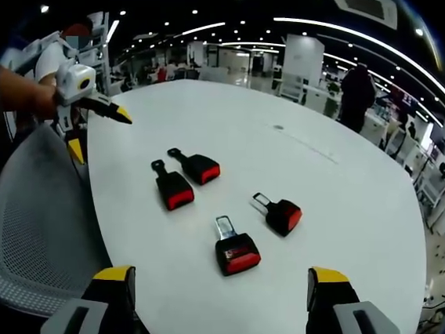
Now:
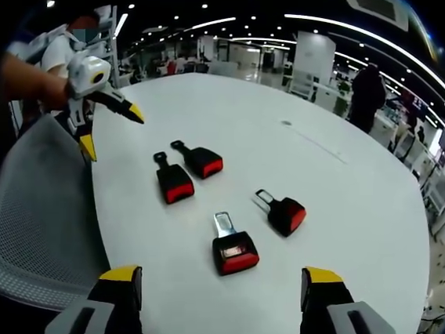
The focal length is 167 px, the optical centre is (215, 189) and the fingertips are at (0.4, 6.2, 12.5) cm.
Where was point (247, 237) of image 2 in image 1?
[248, 238]
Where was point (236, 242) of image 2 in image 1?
[238, 243]
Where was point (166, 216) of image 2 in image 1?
[168, 221]
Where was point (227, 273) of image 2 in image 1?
[231, 273]
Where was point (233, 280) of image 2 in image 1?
[237, 280]
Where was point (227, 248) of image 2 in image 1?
[230, 249]
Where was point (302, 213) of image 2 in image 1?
[298, 213]
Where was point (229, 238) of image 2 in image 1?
[231, 240]
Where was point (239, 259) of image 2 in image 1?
[242, 260]
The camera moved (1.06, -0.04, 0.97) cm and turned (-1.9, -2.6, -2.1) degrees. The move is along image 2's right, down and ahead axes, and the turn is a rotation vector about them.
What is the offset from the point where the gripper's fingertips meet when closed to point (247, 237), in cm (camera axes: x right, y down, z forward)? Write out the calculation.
In image 1: (248, 238)
Lens distortion: small
Corrected for the turn = (248, 238) rotated by (1.9, 2.6, 2.1) degrees = (254, 234)
Disparity in x = 254 − 247 = 7 px, too small to triangulate
Estimated depth ≈ 20.7 cm
Right of the camera ≈ 4.1 cm
Down from the camera ≈ 6.2 cm
Offset = (right, down, depth) − fingertips = (4.1, 6.2, 20.7) − (0.4, 6.2, 12.5) = (3.7, 0.0, 8.2) cm
Between the fingers? no
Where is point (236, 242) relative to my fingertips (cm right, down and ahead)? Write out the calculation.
In image 1: (238, 243)
Lens distortion: small
Corrected for the turn = (238, 243) rotated by (1.9, 2.6, 2.1) degrees = (244, 238)
Disparity in x = 244 − 236 = 8 px, too small to triangulate
Estimated depth ≈ 20.1 cm
Right of the camera ≈ 2.6 cm
Down from the camera ≈ 6.7 cm
Offset = (right, down, depth) − fingertips = (2.6, 6.7, 20.1) − (0.4, 6.2, 12.5) = (2.2, 0.5, 7.6) cm
Between the fingers? no
